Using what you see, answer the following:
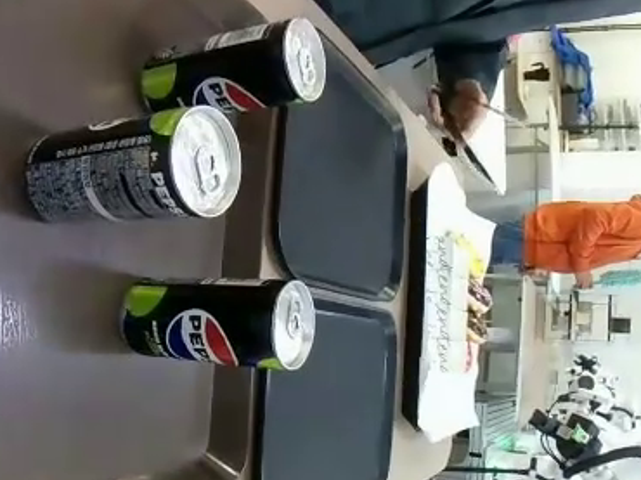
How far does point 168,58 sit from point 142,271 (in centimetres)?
14.4

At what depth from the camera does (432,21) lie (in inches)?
29.58

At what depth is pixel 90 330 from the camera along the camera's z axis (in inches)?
14.44

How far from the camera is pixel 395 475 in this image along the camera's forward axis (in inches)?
33.72

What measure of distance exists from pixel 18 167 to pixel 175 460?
238 millimetres

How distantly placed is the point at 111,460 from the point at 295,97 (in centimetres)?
25.6

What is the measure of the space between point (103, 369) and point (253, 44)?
220mm

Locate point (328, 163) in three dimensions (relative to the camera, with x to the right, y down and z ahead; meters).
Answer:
(0.008, -0.083, 0.678)

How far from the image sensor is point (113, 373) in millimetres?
383

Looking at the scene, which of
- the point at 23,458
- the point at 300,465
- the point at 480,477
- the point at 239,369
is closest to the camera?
the point at 23,458

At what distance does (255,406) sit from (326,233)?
0.21 metres

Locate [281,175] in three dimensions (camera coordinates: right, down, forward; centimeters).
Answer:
(-3.6, -6.0, 58.0)

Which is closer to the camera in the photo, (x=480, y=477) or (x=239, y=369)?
(x=239, y=369)

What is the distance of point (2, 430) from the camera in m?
0.30

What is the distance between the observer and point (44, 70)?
1.109 ft

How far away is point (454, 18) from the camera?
75.4 cm

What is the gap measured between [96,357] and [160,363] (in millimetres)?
63

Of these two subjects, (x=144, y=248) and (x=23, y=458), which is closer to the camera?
(x=23, y=458)

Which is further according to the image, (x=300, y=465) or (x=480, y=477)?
(x=480, y=477)

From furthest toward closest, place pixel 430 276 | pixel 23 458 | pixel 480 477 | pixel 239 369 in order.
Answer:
1. pixel 480 477
2. pixel 430 276
3. pixel 239 369
4. pixel 23 458

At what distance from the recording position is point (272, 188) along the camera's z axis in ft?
1.88

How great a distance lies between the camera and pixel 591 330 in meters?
3.42

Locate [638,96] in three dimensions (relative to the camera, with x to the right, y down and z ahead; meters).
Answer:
(1.928, -0.923, 3.455)
